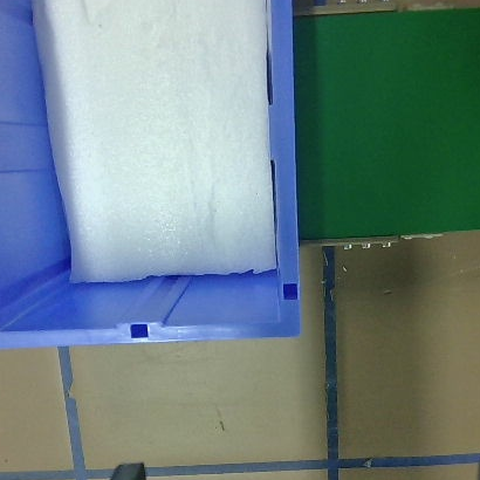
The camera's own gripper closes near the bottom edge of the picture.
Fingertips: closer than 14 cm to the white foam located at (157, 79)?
No

